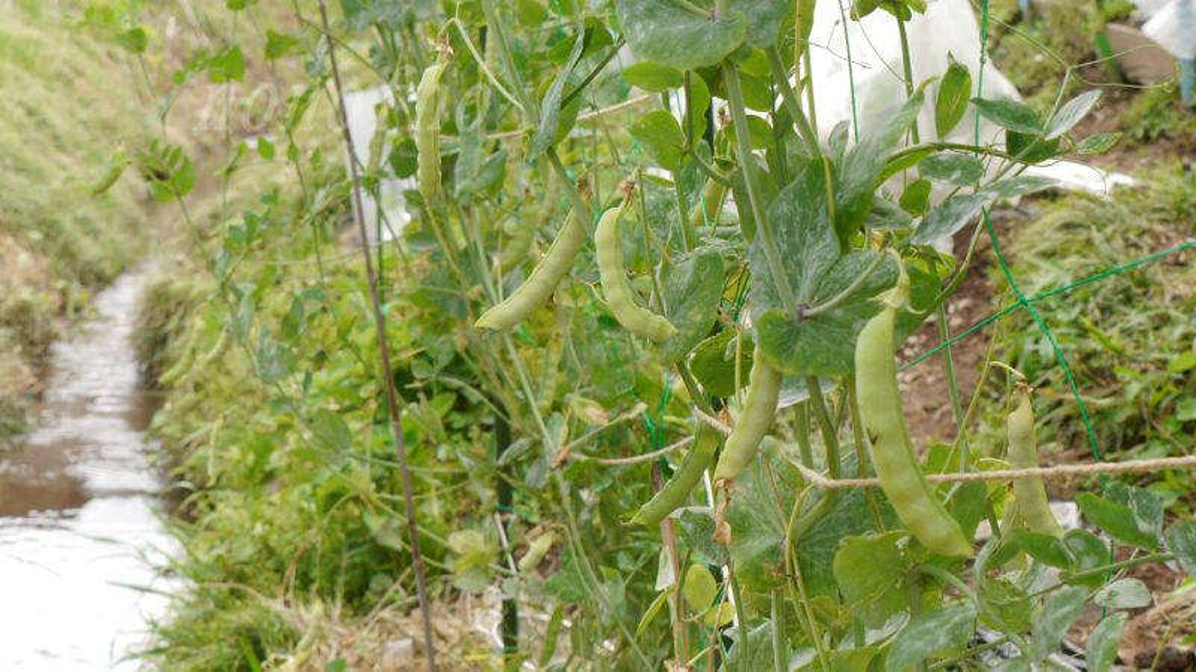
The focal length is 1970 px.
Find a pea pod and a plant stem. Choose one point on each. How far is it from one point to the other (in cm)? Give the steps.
Pea pod: pixel (897, 438), depth ≈ 63.6 cm
Plant stem: pixel (755, 191), depth ≈ 64.5 cm
Gap in the image plane ≈ 9.2 cm
Depth gap = 64.5 - 63.6 = 0.9 cm
Total distance = √(gap in the image plane² + depth gap²) = √(9.2² + 0.9²) = 9.2 cm
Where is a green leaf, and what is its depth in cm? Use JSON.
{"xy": [869, 168], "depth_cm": 68.1}
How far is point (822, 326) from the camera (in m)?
0.677
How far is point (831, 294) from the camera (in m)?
0.679
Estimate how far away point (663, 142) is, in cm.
74.8
